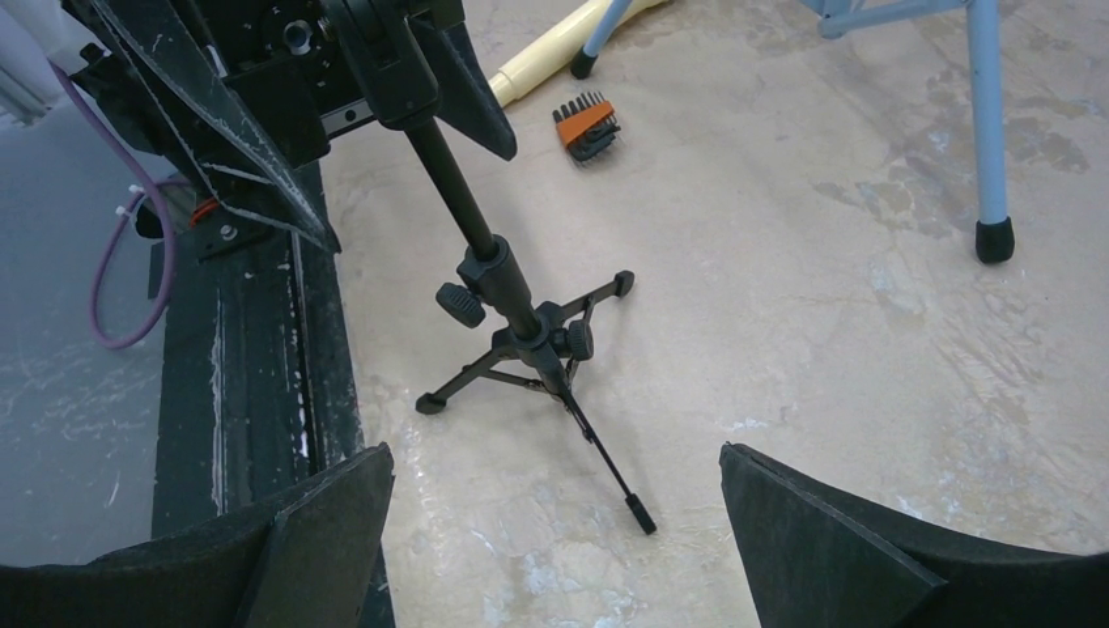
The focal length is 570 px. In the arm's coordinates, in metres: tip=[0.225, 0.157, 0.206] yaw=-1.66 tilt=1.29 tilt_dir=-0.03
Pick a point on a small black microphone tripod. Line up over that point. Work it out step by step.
Small black microphone tripod: at (540, 340)
Going straight down, the gripper lands at: (628, 570)
Gap right in the picture ≈ -0.025 m
Gap up in the picture ≈ 0.088 m
Picture right, in the arm's axes = (cos(yaw), sin(yaw)) = (cos(-1.66), sin(-1.66)) = (-0.089, -0.996)
Picture up, in the arm's axes = (-sin(yaw), cos(yaw)) = (0.996, -0.089)
Move = gap right · picture right + gap up · picture up = -0.025 · (-0.089, -0.996) + 0.088 · (0.996, -0.089) = (0.090, 0.017) m
New position = tip + move = (0.225, 0.157) + (0.090, 0.017) = (0.315, 0.174) m
Distance to move = √(0.090² + 0.017²) = 0.092 m
Lined up before the move (within 0.02 m)? 0.092 ≥ 0.02, so no
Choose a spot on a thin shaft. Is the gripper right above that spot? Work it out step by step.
Thin shaft: at (425, 136)
Going straight down, the gripper lands at: (628, 570)
Gap right in the picture ≈ -0.040 m
Gap up in the picture ≈ 0.107 m
Picture right, in the arm's axes = (cos(yaw), sin(yaw)) = (cos(-1.66), sin(-1.66)) = (-0.089, -0.996)
Picture up, in the arm's axes = (-sin(yaw), cos(yaw)) = (0.996, -0.089)
Move = gap right · picture right + gap up · picture up = -0.040 · (-0.089, -0.996) + 0.107 · (0.996, -0.089) = (0.110, 0.030) m
New position = tip + move = (0.225, 0.157) + (0.110, 0.030) = (0.335, 0.187) m
Distance to move = √(0.110² + 0.030²) = 0.114 m
Lined up (within 0.02 m)? 0.114 ≥ 0.02, so no
